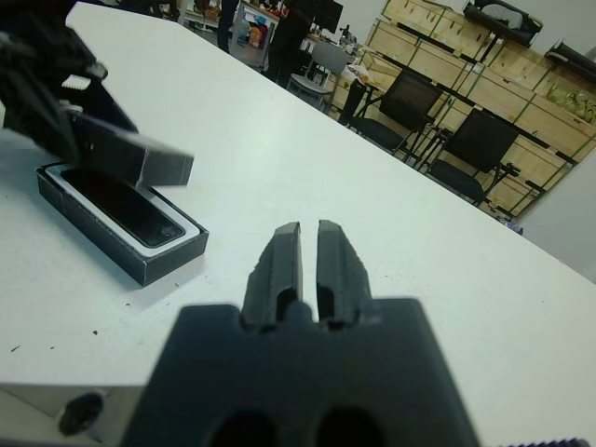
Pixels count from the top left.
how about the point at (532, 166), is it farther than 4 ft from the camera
Yep.
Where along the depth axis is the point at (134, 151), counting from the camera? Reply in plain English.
The camera is separated from the point at (134, 151) by 0.6 ft.
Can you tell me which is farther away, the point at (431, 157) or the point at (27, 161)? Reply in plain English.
Of the point at (431, 157) and the point at (27, 161), the one with the larger depth is the point at (431, 157).
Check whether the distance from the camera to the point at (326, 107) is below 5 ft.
Nope.
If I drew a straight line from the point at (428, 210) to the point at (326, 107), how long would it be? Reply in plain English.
The real-world distance between the point at (428, 210) and the point at (326, 107) is approximately 8.9 ft.
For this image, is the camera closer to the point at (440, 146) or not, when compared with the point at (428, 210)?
Nope.
